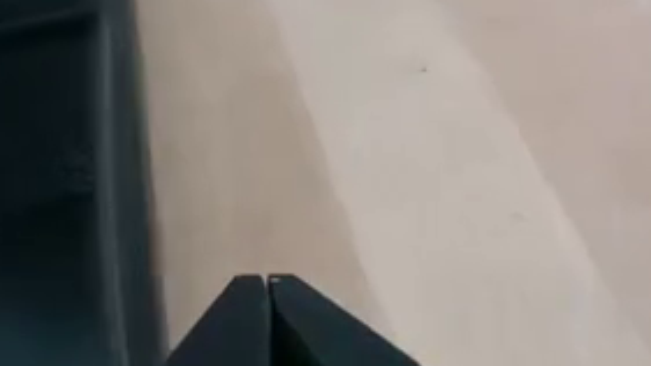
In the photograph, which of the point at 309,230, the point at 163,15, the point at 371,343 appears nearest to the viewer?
the point at 371,343

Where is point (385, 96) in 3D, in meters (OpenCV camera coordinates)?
(0.014, -0.022, 0.198)

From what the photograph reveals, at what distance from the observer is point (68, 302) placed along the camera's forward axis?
158 millimetres

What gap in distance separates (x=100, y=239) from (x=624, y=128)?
12.5 cm

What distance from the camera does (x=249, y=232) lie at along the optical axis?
0.561ft

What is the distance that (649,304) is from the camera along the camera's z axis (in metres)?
0.161

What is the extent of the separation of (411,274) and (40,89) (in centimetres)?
8.7

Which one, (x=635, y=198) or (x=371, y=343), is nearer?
(x=371, y=343)

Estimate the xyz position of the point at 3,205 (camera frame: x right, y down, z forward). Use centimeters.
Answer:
(-7.6, 0.5, 16.7)

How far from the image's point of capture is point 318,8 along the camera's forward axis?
22.1 cm

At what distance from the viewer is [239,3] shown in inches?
8.78

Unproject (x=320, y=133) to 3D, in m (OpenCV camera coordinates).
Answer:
(-0.002, -0.012, 0.190)

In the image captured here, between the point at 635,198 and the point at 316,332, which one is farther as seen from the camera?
the point at 635,198

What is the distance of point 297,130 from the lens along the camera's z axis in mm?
190

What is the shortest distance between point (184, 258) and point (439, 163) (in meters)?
0.064

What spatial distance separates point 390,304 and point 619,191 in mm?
59

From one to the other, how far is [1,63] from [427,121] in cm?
10.2

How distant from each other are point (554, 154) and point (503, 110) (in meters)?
0.017

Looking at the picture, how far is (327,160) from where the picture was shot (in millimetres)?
184

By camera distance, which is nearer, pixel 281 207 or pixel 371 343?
pixel 371 343

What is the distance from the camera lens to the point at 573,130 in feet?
0.623

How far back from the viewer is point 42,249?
16.7 centimetres

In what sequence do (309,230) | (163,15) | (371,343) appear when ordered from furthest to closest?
(163,15), (309,230), (371,343)
